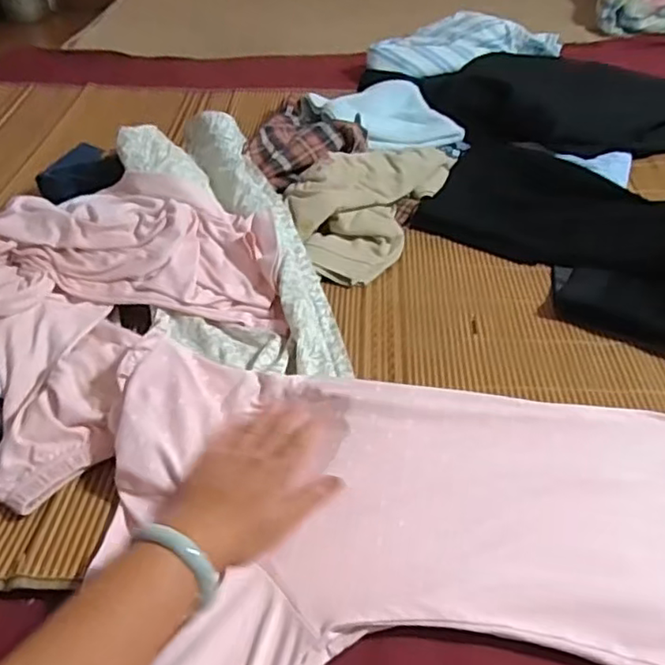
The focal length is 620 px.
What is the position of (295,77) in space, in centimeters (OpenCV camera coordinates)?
(-7.7, -53.4, 128.6)

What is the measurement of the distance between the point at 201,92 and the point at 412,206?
0.56m

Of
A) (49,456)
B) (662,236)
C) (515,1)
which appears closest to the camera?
(49,456)

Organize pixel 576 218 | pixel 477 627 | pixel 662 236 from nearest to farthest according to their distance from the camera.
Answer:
pixel 477 627
pixel 662 236
pixel 576 218

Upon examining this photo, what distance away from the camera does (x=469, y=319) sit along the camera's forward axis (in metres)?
0.70

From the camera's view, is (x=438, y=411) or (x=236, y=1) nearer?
(x=438, y=411)

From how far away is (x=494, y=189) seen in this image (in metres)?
0.88

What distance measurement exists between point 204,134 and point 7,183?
1.109 ft

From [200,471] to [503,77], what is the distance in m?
0.75

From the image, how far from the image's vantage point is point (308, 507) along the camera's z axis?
19.55 inches

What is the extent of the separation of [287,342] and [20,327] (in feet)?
0.90

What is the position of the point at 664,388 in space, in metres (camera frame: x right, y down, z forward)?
(0.337, 0.057, 0.625)

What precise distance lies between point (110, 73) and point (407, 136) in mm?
652

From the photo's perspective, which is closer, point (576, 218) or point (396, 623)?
point (396, 623)

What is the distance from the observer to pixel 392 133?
0.94 m

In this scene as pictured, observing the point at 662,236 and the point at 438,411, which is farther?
the point at 662,236

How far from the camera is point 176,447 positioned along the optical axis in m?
0.53

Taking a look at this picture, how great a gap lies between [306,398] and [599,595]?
29.3cm

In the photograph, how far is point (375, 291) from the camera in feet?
2.42

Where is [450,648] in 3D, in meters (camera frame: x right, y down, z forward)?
(0.083, 0.221, 0.432)

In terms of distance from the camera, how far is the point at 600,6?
133.8 cm

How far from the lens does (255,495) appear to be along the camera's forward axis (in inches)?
19.11

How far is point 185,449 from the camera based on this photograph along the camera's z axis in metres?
0.54
